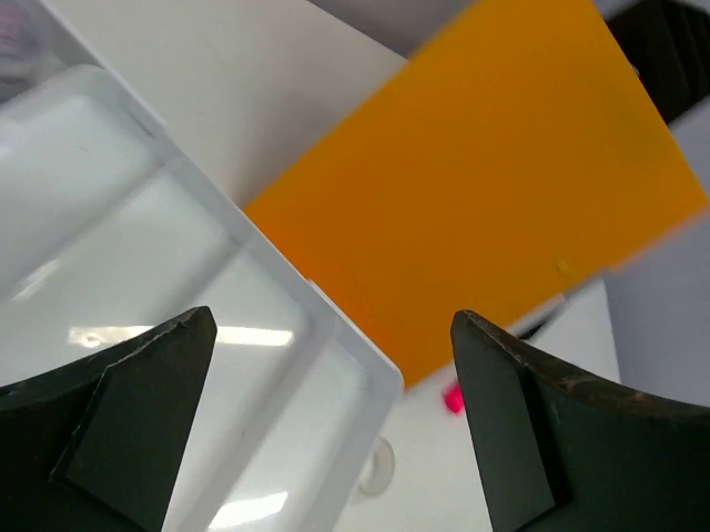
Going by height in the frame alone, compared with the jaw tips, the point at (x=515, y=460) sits lower.
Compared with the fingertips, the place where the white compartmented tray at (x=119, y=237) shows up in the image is higher.
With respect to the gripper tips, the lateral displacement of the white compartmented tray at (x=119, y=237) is 157 mm left.
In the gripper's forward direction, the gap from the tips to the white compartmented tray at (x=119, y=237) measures 129 mm.
